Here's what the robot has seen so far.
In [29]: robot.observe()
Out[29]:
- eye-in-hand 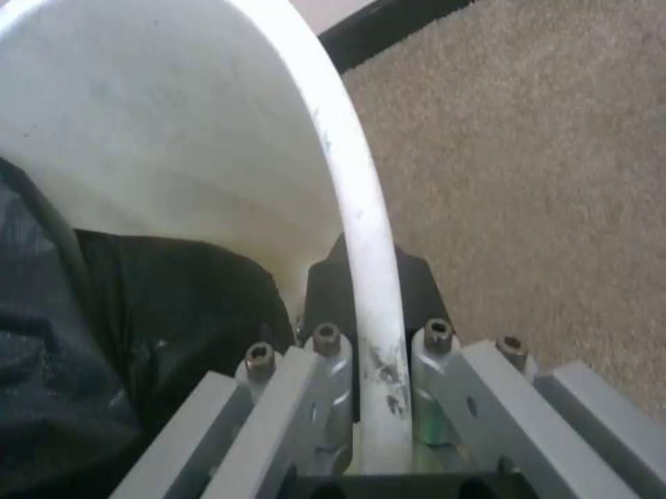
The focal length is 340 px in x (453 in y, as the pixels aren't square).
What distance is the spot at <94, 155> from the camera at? About 0.196 meters.
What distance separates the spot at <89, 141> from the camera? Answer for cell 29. About 0.192 meters.
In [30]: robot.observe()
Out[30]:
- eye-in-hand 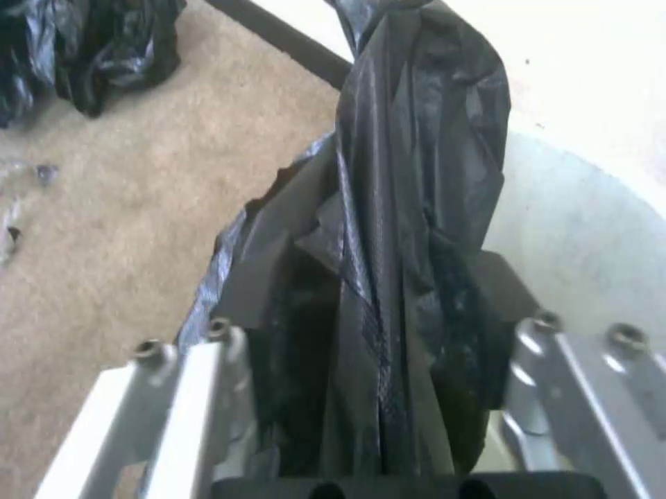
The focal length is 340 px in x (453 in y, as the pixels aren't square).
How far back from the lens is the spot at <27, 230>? About 0.551 meters.
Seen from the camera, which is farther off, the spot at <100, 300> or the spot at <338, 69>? The spot at <338, 69>.
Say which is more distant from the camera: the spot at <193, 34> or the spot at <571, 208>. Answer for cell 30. The spot at <193, 34>.
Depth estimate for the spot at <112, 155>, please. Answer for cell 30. About 0.610 meters.
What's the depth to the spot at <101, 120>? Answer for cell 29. About 0.186 meters.
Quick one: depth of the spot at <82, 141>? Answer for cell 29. About 0.191 meters.
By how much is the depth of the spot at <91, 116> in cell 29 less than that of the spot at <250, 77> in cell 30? 0.503 meters.
